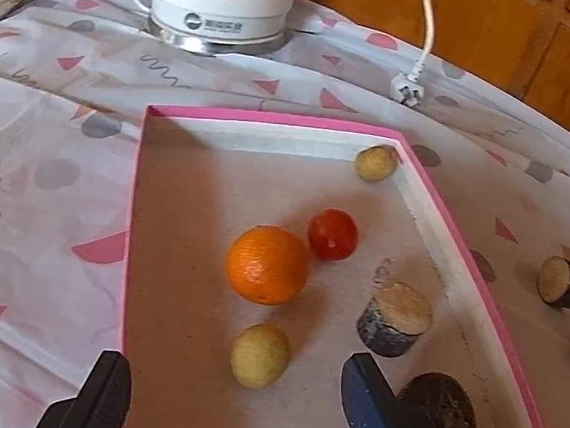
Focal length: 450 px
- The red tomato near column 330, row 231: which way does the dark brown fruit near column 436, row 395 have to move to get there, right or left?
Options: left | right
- left
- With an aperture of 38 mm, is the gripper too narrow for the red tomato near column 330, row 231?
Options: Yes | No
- No
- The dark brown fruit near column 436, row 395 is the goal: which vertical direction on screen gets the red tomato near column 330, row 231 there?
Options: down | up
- down
